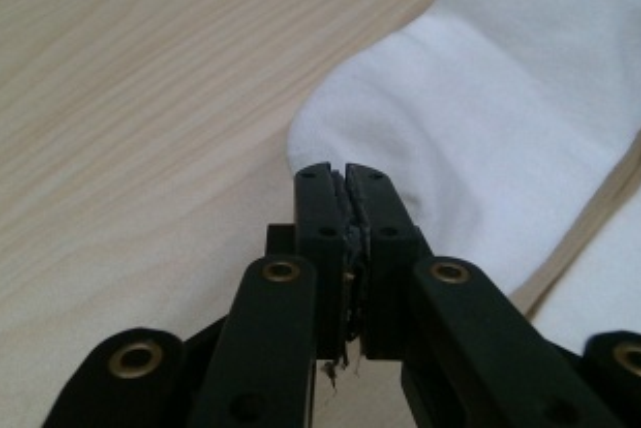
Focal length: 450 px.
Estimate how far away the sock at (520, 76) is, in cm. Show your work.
Actual span ~ 8.4 cm
Edge pixels: (438, 0), (612, 162)
Span in the image = sqrt((612 - 438)**2 + (162 - 0)**2) = 238 px
Distance from the camera = focal length * actual span / span in the image = 450 * 8.4 / 238 = 15.9 cm
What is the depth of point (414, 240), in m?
0.075
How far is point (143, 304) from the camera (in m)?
0.141
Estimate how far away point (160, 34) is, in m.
0.199
